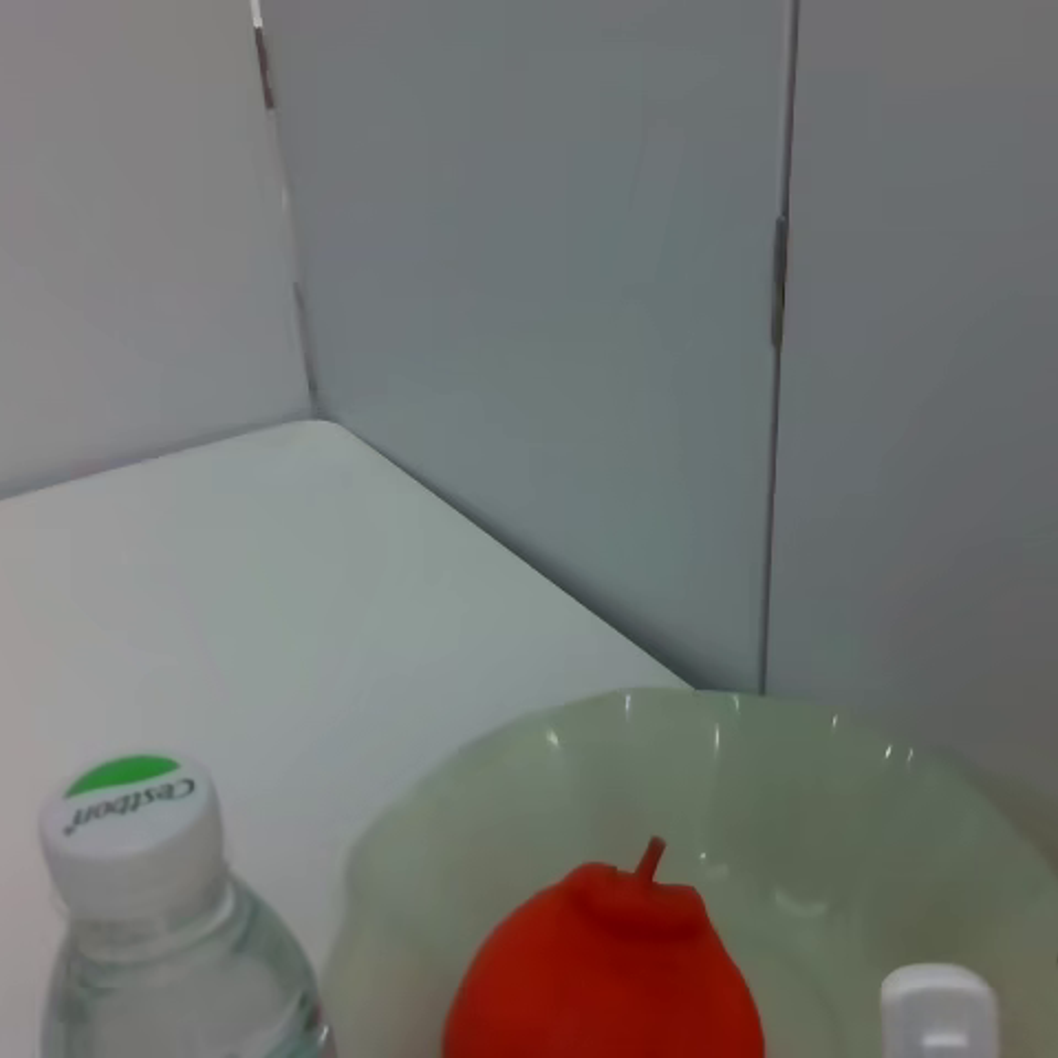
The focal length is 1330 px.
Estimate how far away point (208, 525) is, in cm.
71.2
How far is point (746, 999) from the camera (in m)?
0.37
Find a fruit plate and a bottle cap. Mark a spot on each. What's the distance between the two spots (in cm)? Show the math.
Fruit plate: at (847, 860), depth ≈ 45.4 cm
Bottle cap: at (131, 836), depth ≈ 24.5 cm
Gap in the image plane ≈ 17.6 cm
Depth gap = 45.4 − 24.5 = 20.9 cm
Total distance = √(gap in the image plane² + depth gap²) = √(17.6² + 20.9²) = 27.3 cm
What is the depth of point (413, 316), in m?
0.70
